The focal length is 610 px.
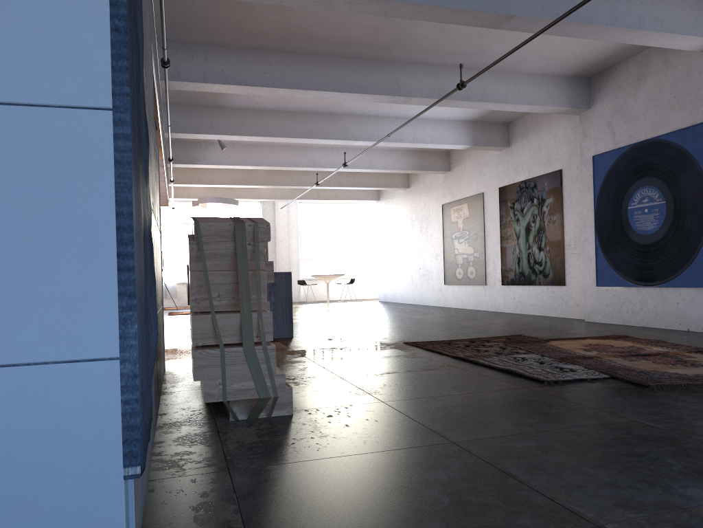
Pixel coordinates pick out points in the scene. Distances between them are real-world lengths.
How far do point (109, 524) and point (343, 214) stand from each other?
2221 cm

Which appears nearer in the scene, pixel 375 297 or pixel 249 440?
pixel 249 440

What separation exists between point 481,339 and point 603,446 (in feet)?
15.5

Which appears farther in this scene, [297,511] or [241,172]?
[241,172]

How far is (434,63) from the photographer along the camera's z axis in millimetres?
8980

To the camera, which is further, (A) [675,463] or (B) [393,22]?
(B) [393,22]

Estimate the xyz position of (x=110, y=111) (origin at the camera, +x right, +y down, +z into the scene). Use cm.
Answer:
(-75, -47, 171)

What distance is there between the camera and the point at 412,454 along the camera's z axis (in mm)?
2890

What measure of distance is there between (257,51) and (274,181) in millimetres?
8831

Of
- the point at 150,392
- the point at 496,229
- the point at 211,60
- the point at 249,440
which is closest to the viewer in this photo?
the point at 150,392

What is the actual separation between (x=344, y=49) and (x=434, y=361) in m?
4.68

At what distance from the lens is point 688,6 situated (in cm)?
690

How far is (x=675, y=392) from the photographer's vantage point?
13.6ft

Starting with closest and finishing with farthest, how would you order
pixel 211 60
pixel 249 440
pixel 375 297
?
pixel 249 440 → pixel 211 60 → pixel 375 297

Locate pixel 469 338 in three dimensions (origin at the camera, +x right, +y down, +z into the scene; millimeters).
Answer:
(1206, 797, 7916)

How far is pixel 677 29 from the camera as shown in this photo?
684 cm

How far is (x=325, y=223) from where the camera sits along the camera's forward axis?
76.9ft

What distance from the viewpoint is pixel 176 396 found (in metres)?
4.55

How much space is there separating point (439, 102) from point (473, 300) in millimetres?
6845

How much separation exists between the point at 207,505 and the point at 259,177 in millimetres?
15211

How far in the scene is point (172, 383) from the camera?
16.9ft

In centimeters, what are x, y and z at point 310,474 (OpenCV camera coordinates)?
(-29, 85, 264)

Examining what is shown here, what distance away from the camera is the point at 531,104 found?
377 inches
